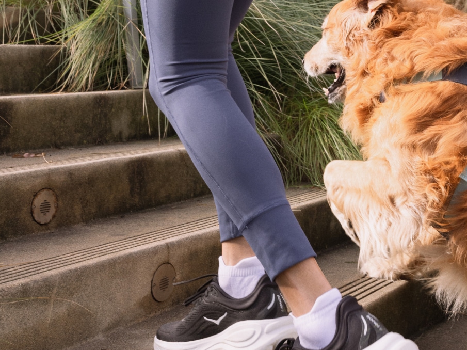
how much behind the white sock located at x=318, y=321 is the point at x=461, y=322
Measure in meters. A rough figure will do.
=> 0.7 meters
Find the distance between the point at x=456, y=113 and the camera. Measure in meters. A rough figure will do.
=> 1.5 meters
Is the point at x=194, y=106 nearer the camera than the point at x=31, y=68 is? (Y/N)
=> Y
